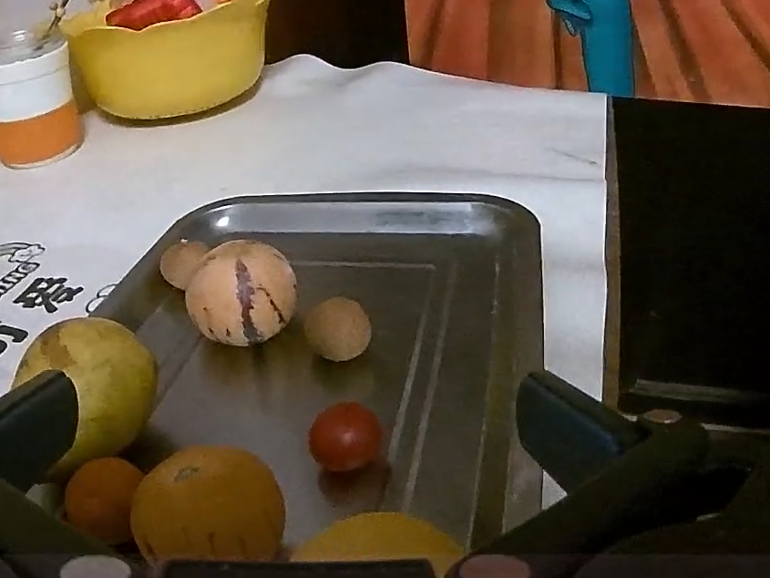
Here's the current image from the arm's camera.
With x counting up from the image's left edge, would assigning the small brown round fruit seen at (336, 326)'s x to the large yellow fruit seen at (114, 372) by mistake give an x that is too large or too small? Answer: too large
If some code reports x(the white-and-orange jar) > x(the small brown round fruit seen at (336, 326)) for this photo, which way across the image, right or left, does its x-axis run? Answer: left
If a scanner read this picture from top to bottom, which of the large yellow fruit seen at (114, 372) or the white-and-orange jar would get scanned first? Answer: the white-and-orange jar
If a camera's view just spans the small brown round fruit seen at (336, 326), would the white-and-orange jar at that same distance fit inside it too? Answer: no
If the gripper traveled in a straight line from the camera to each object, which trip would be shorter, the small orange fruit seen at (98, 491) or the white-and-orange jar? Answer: the small orange fruit
